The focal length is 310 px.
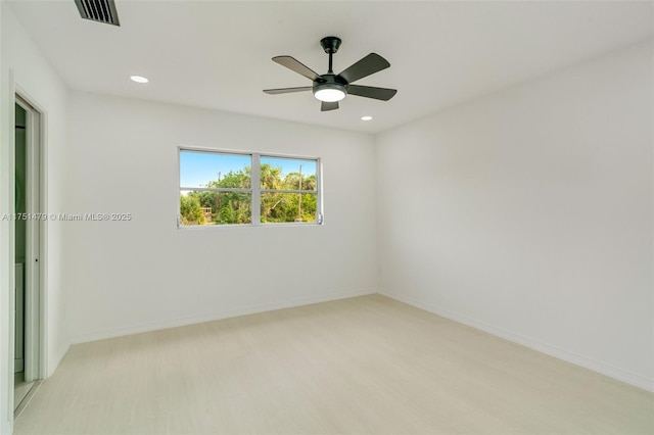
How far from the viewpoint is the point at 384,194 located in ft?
16.5

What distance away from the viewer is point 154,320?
3.57 metres

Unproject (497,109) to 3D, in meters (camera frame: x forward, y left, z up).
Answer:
(3.37, -1.84, 1.17)

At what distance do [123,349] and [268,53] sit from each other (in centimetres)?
309

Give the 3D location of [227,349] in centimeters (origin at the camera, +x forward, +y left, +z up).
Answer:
(307, 98, -130)

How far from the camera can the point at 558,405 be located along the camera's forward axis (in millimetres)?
2166

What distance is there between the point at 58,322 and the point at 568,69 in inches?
204

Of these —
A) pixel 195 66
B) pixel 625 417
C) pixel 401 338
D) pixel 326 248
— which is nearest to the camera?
pixel 625 417

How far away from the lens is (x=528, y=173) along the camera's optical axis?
3.10m

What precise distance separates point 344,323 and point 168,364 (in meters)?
1.92

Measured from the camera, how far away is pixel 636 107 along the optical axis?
241 centimetres

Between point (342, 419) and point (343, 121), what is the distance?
11.7 feet

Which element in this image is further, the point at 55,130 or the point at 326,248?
the point at 326,248

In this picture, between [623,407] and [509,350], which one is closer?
[623,407]

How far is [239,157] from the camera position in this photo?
13.9 ft

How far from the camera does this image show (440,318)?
397 cm

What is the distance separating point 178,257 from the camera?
370cm

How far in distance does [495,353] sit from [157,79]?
163 inches

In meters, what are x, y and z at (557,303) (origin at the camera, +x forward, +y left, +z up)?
(2.90, -2.15, -0.80)

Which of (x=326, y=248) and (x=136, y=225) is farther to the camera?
(x=326, y=248)

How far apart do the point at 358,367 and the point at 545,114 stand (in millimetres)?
2913

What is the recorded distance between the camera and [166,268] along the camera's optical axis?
3.64 metres

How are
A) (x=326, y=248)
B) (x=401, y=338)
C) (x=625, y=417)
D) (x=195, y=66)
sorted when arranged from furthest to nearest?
(x=326, y=248), (x=401, y=338), (x=195, y=66), (x=625, y=417)
